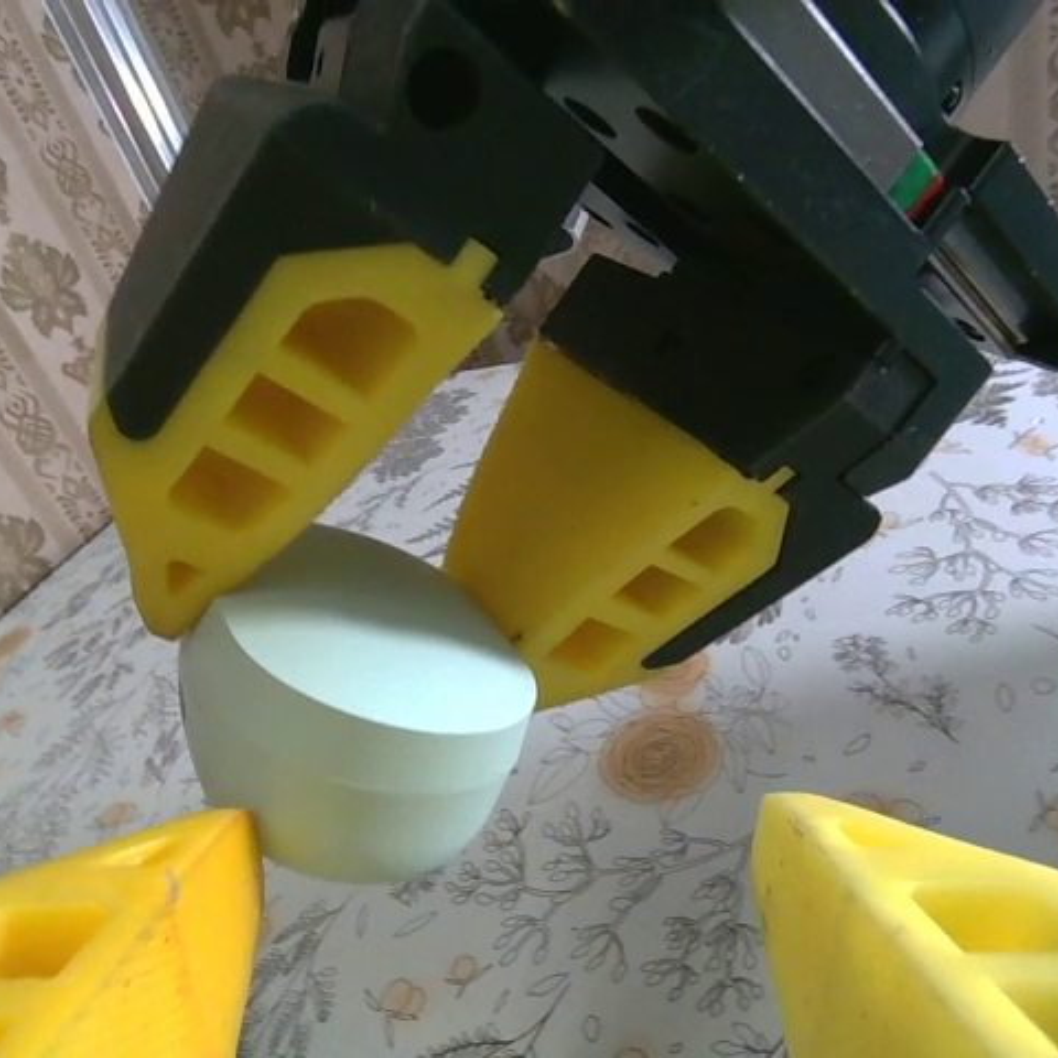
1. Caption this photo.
A black robot gripper with yellow fingers holds a pale, rounded object above a floral surface.
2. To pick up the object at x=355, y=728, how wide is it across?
roughly 4.1 centimeters
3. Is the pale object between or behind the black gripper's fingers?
Between
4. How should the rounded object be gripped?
Gently, by its sides
